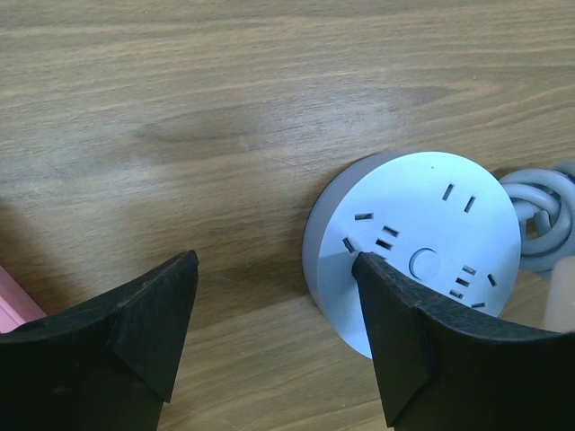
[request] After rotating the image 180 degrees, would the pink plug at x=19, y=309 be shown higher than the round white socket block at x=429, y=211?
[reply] yes
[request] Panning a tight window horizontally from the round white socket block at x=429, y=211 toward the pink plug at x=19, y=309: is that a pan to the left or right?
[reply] left
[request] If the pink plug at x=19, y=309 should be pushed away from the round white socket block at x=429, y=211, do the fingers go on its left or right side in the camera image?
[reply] right
